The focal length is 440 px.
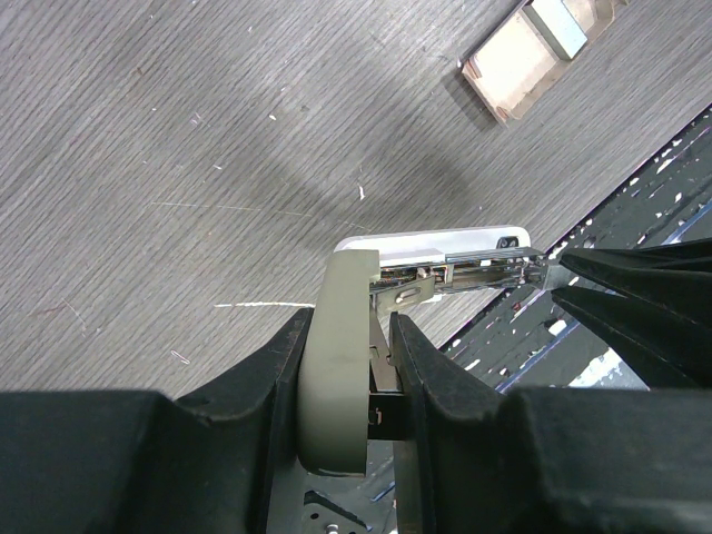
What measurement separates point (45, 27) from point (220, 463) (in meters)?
0.20

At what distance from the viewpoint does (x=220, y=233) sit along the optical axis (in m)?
0.22

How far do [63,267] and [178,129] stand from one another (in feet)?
0.28

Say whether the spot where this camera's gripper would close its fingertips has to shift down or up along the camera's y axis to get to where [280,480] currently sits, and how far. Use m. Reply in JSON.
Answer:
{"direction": "down", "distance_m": 0.019}

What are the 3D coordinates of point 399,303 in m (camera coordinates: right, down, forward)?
(0.017, 0.013, 0.168)

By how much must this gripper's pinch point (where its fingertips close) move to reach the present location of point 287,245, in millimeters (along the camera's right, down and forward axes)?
(-34, -29, 80)

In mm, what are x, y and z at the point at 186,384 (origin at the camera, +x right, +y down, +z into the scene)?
(-96, 65, 246)

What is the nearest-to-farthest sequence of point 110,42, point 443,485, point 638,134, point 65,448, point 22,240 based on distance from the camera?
point 65,448 < point 443,485 < point 110,42 < point 22,240 < point 638,134

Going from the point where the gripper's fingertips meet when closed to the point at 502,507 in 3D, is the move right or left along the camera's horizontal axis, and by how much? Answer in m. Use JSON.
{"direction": "right", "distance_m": 0.017}

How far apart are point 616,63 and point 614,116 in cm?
2.8

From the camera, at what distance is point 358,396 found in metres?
0.09

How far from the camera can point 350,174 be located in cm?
22.2

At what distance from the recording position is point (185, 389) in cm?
24.9

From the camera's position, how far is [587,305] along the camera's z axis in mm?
184

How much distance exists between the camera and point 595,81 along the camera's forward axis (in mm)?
236

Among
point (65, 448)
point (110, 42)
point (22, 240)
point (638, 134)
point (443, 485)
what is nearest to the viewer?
point (65, 448)

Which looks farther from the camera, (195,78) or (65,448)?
(195,78)

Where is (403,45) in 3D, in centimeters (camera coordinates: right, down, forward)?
(2.2, -10.5, 20.3)

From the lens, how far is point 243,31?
18.5cm

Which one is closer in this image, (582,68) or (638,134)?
(582,68)

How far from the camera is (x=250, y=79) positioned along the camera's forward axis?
19.3 centimetres

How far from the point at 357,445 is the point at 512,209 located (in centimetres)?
20.2

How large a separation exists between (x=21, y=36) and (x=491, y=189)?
0.23 metres

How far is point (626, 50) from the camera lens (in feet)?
0.76

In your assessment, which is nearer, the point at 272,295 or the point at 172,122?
the point at 172,122

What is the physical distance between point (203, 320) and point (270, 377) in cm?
16.2

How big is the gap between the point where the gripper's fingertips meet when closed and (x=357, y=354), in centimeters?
4.7
